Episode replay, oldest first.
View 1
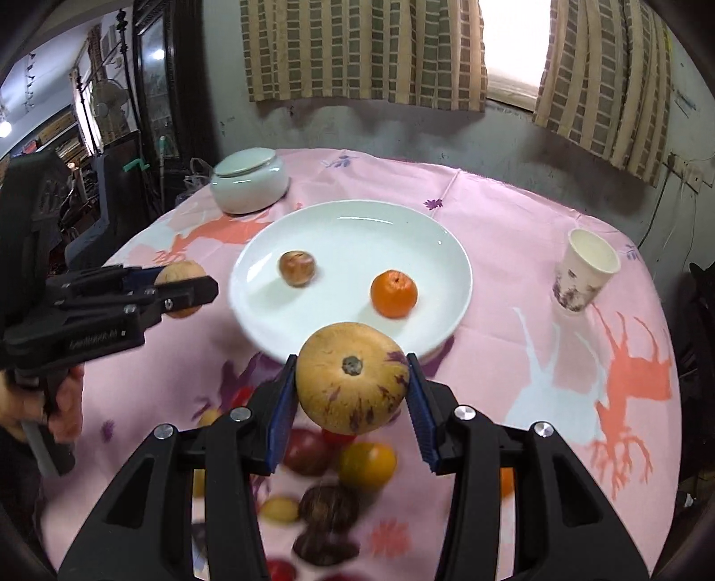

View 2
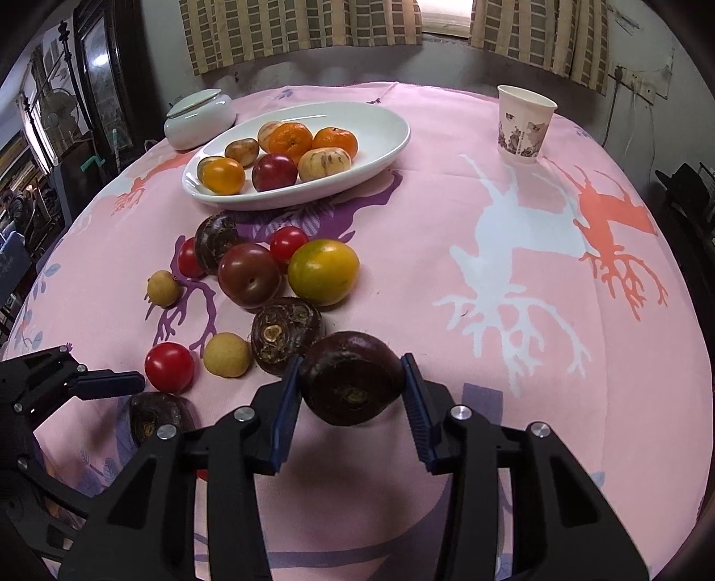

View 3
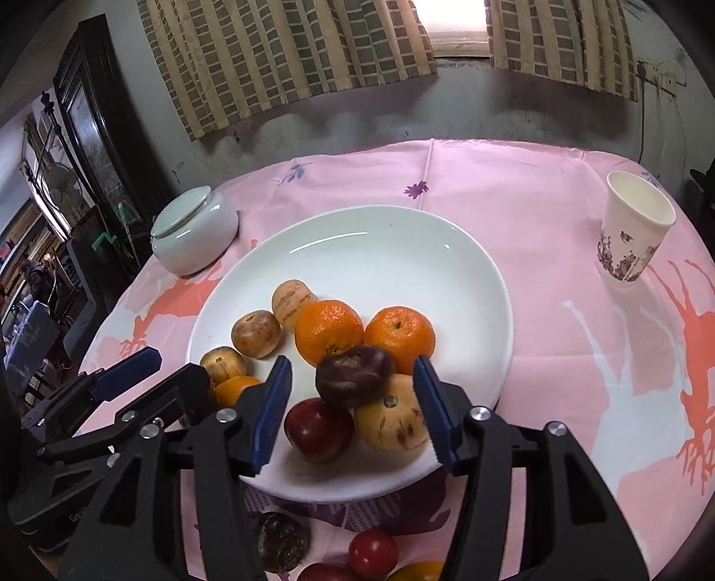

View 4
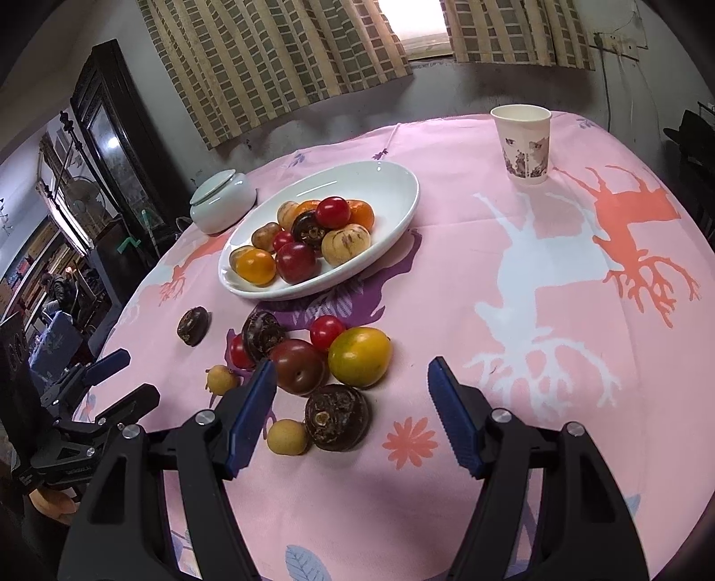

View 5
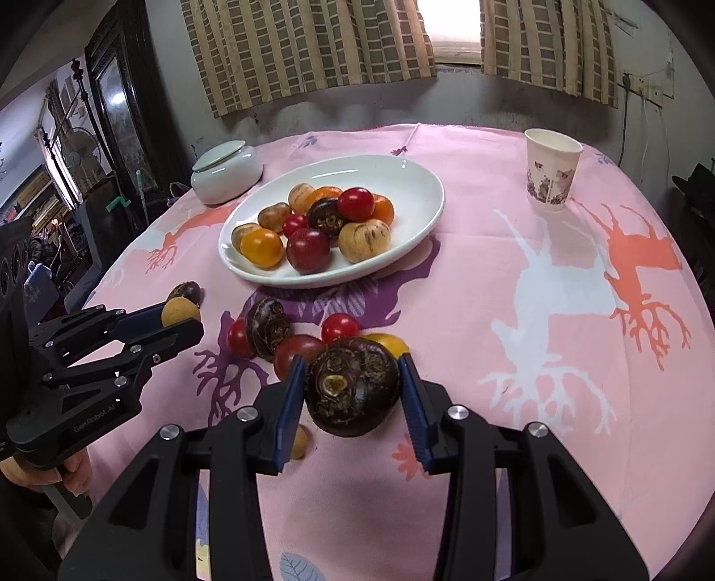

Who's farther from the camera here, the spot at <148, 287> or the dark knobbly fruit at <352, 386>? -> The spot at <148, 287>
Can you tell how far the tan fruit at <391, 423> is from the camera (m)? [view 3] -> About 0.124 meters
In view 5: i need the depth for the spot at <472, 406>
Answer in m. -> About 0.150 meters
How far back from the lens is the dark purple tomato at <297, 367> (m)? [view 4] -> About 0.173 meters
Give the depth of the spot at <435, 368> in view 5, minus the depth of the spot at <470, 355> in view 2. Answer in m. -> 0.035 meters
